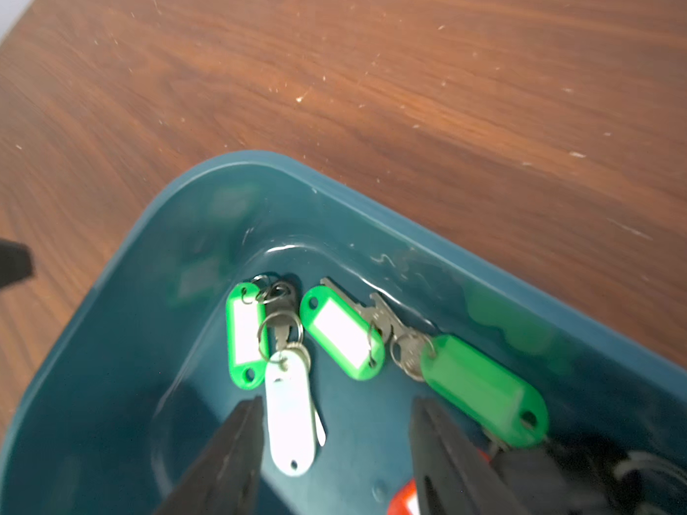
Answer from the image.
Input: To be horizontally centred in the wrist-camera photo, does the dark teal storage box at 132,394 need to move right or left?
Output: right
Input: With the gripper camera view in mind, would the green key tag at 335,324 be wider than 4 cm?
Output: no
Input: From the camera's view, compared with the dark teal storage box at 132,394, is the green key tag right or left?
Output: right
